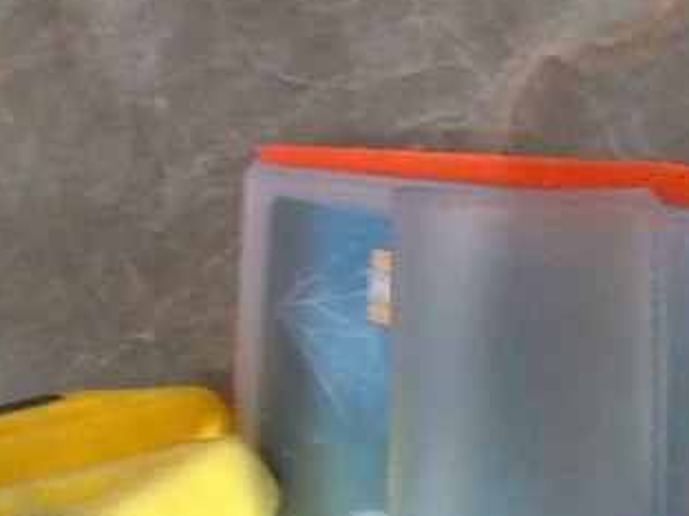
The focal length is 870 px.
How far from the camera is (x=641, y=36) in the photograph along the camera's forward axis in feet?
0.348

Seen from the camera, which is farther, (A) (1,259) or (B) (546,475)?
(A) (1,259)

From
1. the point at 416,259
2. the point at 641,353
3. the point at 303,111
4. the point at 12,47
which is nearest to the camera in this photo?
the point at 641,353

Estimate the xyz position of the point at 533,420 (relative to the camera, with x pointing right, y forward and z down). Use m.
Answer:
(0.025, 0.112, 0.021)

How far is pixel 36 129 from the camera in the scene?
0.699 feet

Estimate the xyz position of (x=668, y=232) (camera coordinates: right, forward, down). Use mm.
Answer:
(39, 100, -3)

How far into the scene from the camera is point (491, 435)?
116mm

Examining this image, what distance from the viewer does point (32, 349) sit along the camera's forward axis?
220 mm

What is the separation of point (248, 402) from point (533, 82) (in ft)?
0.251

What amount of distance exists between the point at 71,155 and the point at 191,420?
0.246ft

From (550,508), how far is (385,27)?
76 mm

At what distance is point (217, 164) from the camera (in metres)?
0.167

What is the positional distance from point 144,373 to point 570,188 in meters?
0.108

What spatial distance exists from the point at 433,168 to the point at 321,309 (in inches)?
1.17

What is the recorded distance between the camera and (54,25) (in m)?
0.205

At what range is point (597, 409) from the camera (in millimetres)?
106

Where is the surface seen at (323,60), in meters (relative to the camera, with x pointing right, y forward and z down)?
(-0.003, 0.146, -0.033)

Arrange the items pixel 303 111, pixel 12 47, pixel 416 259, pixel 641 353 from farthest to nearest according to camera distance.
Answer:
1. pixel 12 47
2. pixel 303 111
3. pixel 416 259
4. pixel 641 353

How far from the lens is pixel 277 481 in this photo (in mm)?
149

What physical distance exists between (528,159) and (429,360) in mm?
32

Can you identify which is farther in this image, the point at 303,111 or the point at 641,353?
the point at 303,111

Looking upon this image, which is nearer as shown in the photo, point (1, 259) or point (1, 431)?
point (1, 431)

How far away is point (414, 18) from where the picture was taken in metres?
0.132
